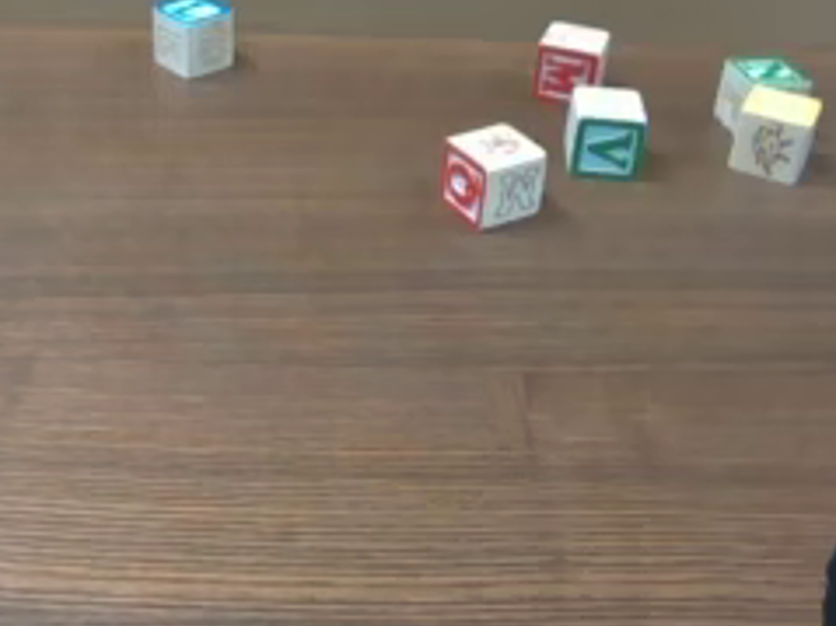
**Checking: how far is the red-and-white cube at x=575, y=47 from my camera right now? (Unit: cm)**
54.6 centimetres

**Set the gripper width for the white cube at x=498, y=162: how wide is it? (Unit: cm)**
4.1 centimetres

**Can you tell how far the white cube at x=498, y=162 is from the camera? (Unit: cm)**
44.9 centimetres

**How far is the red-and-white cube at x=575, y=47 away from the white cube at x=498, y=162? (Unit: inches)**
4.9 inches

